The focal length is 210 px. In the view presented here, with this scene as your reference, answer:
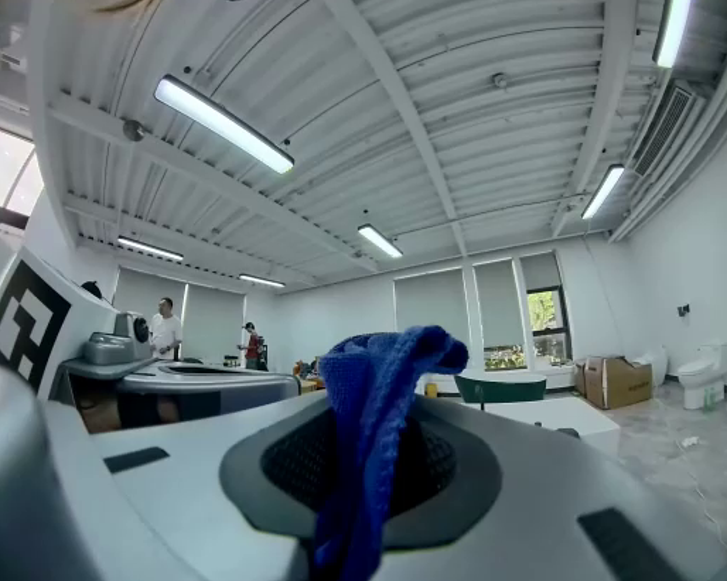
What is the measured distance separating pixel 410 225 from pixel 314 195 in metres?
1.532

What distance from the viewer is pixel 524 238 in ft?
10.896

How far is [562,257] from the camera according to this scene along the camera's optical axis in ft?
10.131

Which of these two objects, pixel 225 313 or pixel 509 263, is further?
pixel 225 313

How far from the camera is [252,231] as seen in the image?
3.167 m

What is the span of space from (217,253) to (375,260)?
3.241m

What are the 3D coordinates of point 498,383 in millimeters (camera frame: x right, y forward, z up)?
(1607, 2203, -1120)

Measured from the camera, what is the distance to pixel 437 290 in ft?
14.166

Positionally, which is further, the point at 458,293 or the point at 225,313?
the point at 225,313

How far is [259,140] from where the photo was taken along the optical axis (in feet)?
4.332

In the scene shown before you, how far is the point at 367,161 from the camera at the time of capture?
6.498 ft

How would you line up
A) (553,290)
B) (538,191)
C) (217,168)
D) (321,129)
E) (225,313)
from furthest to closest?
(225,313)
(553,290)
(538,191)
(217,168)
(321,129)

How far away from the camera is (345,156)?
1912 millimetres

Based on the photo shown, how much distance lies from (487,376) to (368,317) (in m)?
2.735

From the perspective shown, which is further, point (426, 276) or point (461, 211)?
point (426, 276)

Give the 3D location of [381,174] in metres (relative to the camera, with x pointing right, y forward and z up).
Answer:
(0.192, 2.183, 1.276)

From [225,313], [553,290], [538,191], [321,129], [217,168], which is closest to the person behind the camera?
[321,129]

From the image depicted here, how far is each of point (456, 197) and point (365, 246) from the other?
1.819 metres

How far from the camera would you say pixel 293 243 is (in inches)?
145.46

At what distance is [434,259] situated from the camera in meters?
4.172

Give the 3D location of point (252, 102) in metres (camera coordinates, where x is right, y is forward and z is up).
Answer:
(-0.882, 1.254, 1.482)

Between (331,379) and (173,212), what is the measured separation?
378.2 cm

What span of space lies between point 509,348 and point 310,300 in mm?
4620
